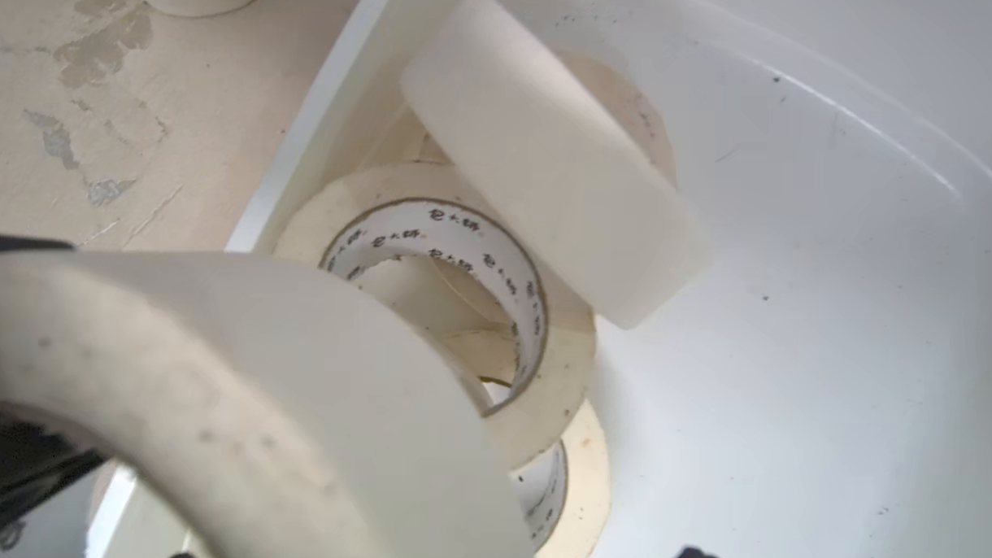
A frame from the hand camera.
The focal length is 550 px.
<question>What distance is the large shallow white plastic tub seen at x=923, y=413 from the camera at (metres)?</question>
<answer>0.268 m</answer>
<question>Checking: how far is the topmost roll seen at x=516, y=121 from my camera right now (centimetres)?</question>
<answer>15.2 cm</answer>
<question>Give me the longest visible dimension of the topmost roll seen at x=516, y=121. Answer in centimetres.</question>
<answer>10.4 cm</answer>
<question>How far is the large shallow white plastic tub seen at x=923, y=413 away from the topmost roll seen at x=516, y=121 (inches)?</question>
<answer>10.4 in</answer>
